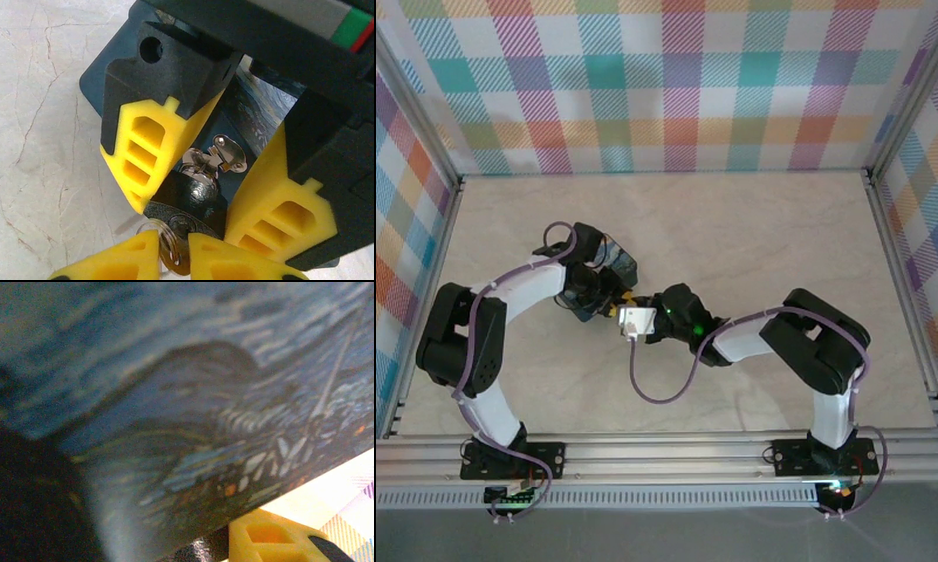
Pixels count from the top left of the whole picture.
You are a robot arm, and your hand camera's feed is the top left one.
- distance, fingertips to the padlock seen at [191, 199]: 1.7 centimetres
